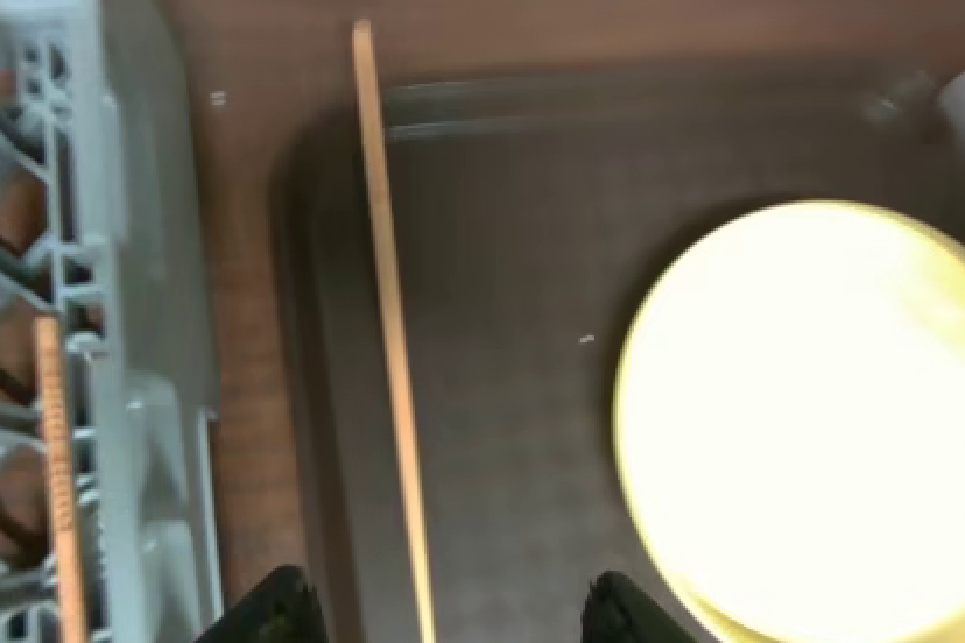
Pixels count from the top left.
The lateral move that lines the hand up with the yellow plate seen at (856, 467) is 16 cm to the right.
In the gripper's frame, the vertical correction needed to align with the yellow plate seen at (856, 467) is 10 cm down.
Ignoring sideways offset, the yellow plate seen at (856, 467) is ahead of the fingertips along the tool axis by 17 cm.
